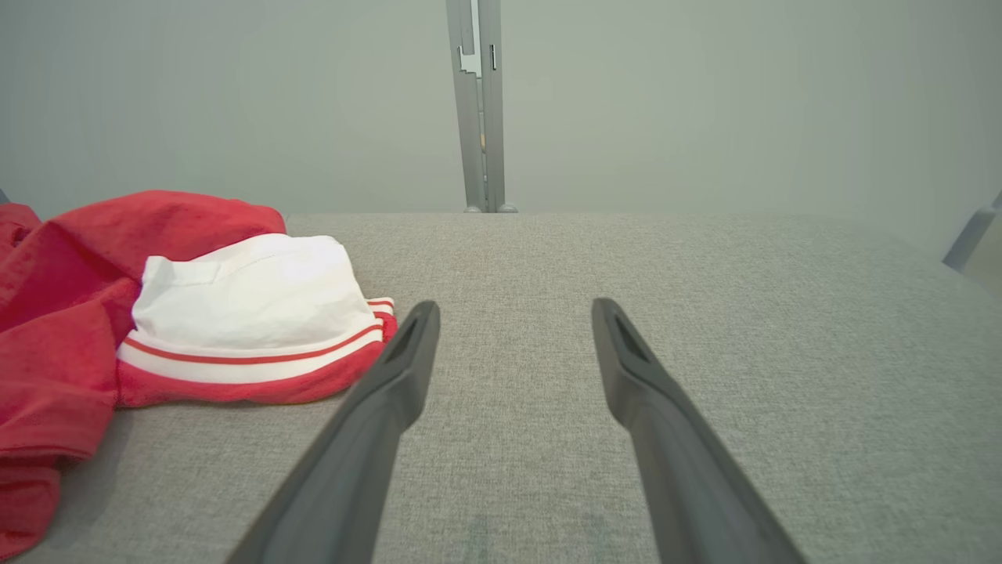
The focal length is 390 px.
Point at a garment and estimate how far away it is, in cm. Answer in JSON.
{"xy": [235, 312], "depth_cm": 21.8}
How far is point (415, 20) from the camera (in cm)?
57.8
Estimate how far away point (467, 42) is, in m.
0.592
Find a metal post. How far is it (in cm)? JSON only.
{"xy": [470, 102], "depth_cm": 64.1}
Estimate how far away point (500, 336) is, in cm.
24.3
